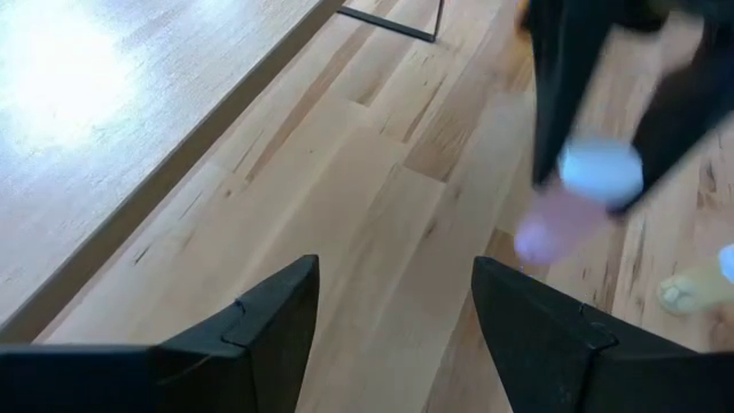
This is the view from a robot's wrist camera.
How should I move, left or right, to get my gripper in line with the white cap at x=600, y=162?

right

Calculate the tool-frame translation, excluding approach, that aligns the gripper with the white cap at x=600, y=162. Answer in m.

right: 0.076 meters, up: 0.025 meters

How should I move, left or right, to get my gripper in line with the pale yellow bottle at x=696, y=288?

right

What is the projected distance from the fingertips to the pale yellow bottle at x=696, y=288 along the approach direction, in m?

roughly 0.107 meters

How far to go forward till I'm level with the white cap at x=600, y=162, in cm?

roughly 3.9 centimeters

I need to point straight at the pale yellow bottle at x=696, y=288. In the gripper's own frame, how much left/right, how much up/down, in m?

right: 0.197 meters, down: 0.071 meters

